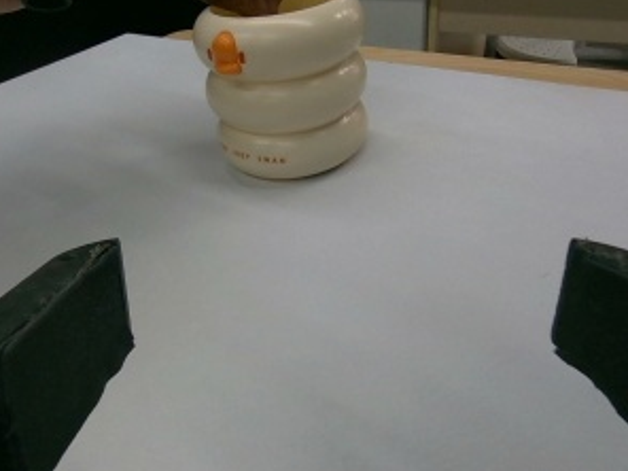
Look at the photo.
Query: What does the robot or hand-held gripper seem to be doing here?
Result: It seems to be approaching something on the table with its jaws open.
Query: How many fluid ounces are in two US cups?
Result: There are 16 US fluid ounces in two US cups.
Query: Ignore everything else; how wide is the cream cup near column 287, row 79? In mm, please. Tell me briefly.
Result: roughly 98 millimeters
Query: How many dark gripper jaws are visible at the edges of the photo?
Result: Two dark gripper jaws are visible.
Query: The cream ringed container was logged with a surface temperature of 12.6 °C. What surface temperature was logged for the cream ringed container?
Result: The logged surface temperature was 12.6 °C.
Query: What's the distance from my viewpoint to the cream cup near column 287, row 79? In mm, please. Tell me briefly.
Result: Depth: 256 millimeters.
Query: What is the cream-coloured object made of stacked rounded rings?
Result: It is a cup-like container or holder.
